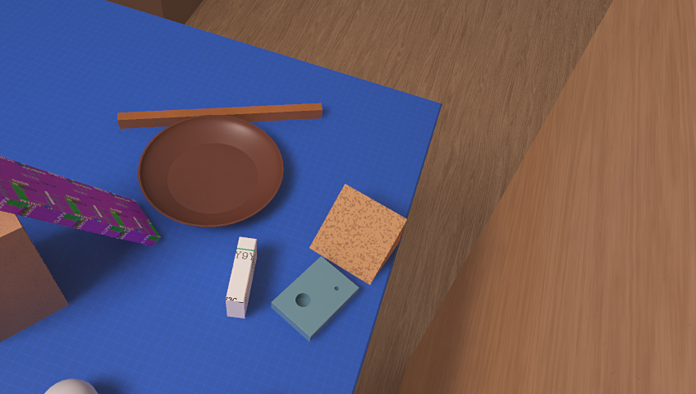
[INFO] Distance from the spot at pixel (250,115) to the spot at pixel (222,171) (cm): 8cm
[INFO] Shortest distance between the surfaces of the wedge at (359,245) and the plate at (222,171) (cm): 6cm
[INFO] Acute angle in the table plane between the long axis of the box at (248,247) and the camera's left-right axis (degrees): 85°
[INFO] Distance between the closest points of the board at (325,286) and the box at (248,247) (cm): 2cm
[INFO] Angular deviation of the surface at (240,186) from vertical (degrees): 90°
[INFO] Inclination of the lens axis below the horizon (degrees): 54°
